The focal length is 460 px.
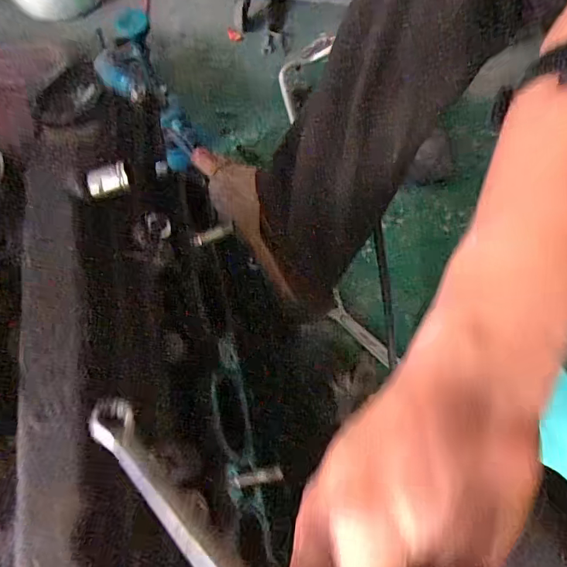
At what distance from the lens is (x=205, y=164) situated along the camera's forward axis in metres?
0.540

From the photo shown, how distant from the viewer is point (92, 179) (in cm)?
28.9

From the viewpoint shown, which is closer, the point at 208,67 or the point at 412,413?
the point at 412,413

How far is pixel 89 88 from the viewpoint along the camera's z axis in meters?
0.302

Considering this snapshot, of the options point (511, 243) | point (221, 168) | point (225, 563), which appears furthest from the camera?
point (221, 168)

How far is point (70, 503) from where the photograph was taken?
21.6cm

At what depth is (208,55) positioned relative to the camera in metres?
1.165

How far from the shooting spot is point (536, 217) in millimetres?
196

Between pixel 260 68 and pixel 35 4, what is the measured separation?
1.853 ft

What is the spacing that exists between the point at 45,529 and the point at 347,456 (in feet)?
0.486

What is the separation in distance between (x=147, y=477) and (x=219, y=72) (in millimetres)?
1184

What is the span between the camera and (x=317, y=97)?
1.105m

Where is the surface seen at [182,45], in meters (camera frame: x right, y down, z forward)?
(-0.251, -0.592, 1.141)

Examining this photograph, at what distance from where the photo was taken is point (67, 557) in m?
0.206

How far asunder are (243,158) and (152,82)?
1.252ft

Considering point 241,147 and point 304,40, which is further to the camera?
point 304,40

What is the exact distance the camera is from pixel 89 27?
3.937 ft

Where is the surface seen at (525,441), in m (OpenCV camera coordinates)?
(0.087, 0.057, 0.166)

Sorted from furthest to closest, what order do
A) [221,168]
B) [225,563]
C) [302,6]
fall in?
[302,6]
[221,168]
[225,563]

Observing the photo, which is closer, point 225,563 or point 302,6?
point 225,563

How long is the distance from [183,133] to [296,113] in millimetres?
482

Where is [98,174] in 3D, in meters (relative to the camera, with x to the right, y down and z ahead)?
(-0.117, -0.069, 0.289)

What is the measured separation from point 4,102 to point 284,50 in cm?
74.9
